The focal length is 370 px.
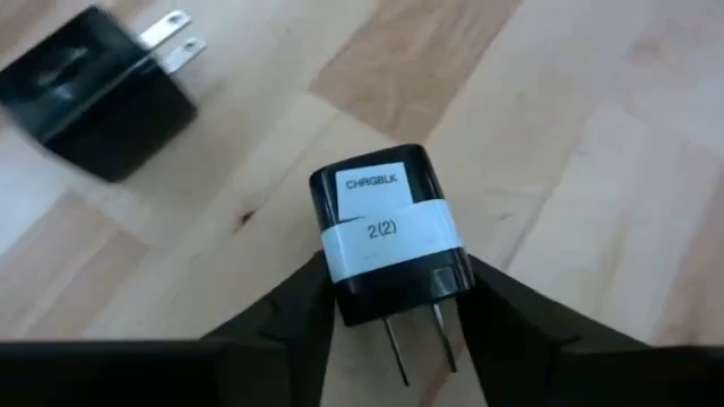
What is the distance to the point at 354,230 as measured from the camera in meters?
0.083

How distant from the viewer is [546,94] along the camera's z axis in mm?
131

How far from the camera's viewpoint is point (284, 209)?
12.0cm

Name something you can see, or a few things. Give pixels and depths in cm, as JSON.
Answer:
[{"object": "black charger block", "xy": [389, 231], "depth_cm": 8.3}]

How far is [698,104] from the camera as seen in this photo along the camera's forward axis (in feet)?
0.422

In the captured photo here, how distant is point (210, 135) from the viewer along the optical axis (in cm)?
12.8

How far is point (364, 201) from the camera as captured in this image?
0.280 ft

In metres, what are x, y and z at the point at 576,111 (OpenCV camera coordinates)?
(0.076, -0.033, 0.129)

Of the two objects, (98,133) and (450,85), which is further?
(450,85)

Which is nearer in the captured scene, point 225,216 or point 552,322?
point 552,322

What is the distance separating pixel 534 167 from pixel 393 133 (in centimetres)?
4.9

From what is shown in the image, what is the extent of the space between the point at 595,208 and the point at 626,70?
57 millimetres

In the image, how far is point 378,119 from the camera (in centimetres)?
12.9

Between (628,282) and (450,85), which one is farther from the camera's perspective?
(450,85)

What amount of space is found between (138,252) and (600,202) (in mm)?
149

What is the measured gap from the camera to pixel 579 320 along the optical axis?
2.60 inches

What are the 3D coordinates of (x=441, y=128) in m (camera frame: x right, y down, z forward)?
(0.028, -0.027, 0.128)
